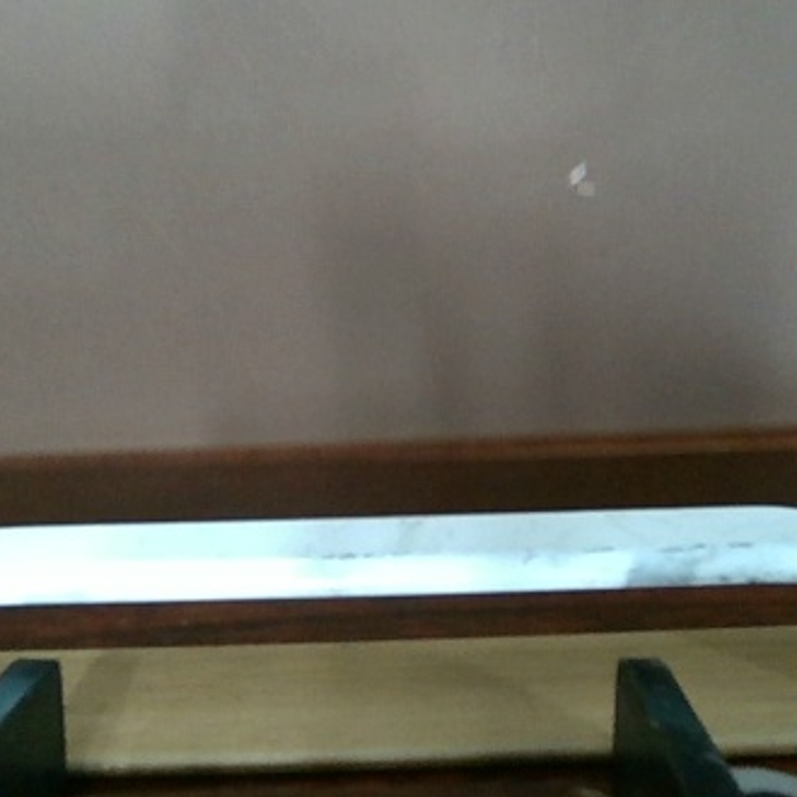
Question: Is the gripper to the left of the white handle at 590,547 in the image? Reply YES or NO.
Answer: YES

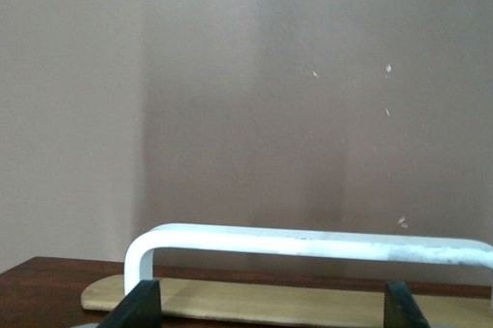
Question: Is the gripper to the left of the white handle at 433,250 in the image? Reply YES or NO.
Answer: YES

